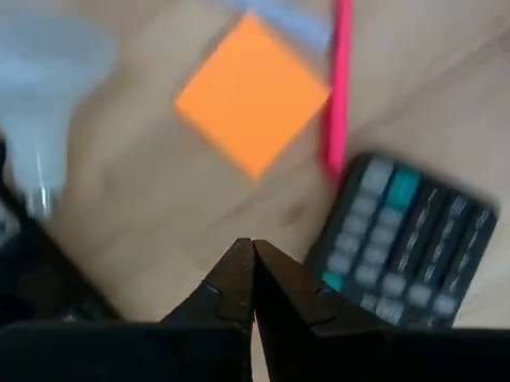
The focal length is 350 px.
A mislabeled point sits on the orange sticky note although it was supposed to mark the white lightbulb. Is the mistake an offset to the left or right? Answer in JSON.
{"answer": "right"}
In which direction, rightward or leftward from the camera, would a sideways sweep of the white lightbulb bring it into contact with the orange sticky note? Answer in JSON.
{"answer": "rightward"}
